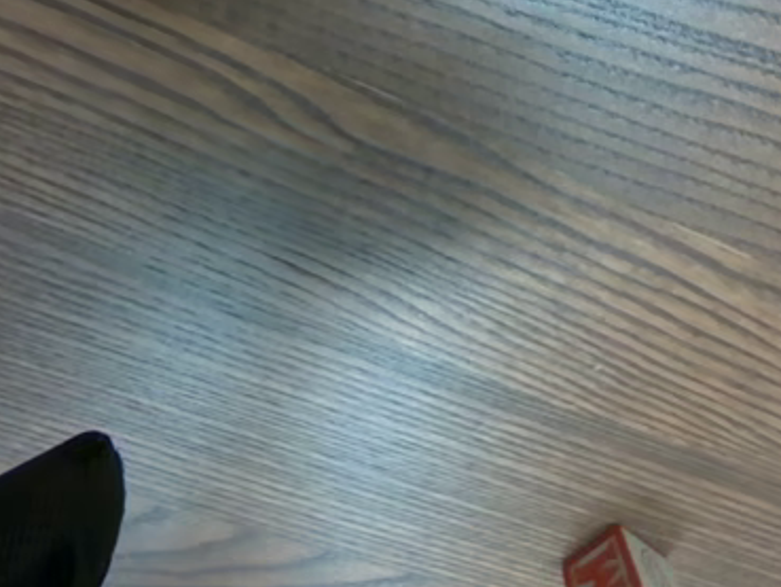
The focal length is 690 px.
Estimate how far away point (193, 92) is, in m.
0.179
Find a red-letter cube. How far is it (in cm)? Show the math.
Pixel: (616, 575)
Opposite edges: (564, 566), (669, 566)
Span in pixels = 669 − 564 = 105 px
Real span ≈ 3.9 cm
Depth = focal length × real span / span in pixels = 690 × 3.9 / 105 = 25.6 cm
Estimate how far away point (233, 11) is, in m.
0.172
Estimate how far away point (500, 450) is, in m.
0.236
